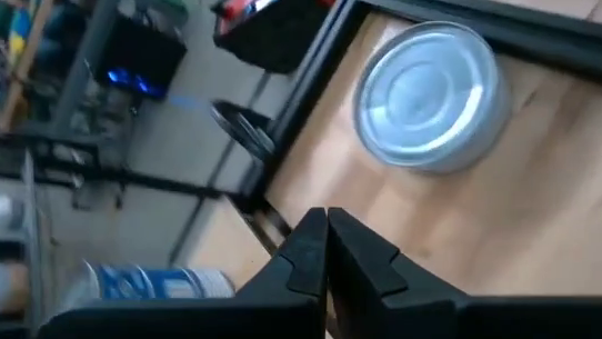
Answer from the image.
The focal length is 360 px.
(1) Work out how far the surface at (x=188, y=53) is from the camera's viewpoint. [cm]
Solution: 246.1
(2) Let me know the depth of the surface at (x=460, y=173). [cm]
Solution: 21.7
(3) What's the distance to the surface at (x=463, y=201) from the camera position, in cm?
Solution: 21.3
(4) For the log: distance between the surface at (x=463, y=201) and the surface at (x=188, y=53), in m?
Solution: 2.548
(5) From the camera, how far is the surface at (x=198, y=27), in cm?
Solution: 243.8
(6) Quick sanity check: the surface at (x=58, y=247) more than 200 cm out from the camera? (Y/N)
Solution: Y
